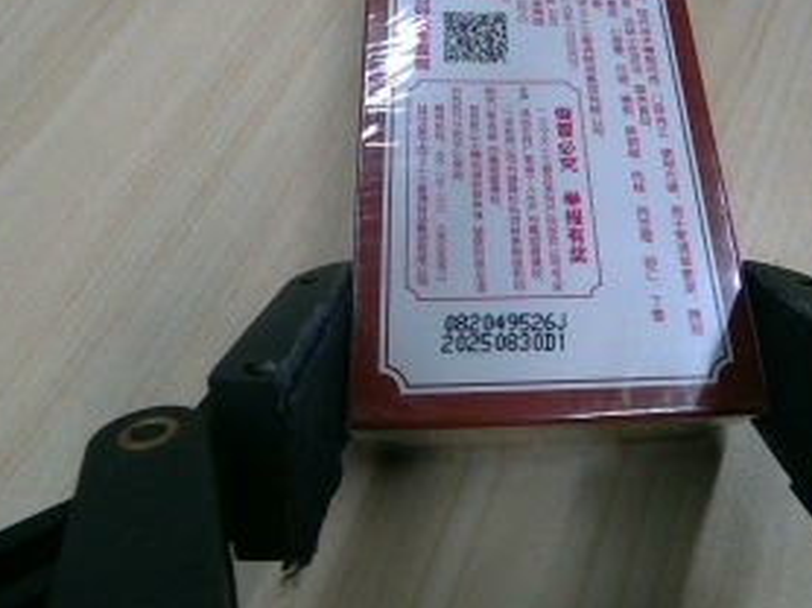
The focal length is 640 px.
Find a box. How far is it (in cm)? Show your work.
Location: (550, 308)
Edge pixels: (360, 172), (719, 172)
Size in the image = 719 - 360 = 359 px
Actual size: about 4.9 cm
Depth = focal length * actual size / size in the image = 640 * 4.9 / 359 = 8.7 cm
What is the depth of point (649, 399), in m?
0.08
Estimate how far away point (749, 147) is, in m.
0.13
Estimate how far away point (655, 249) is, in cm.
8.3
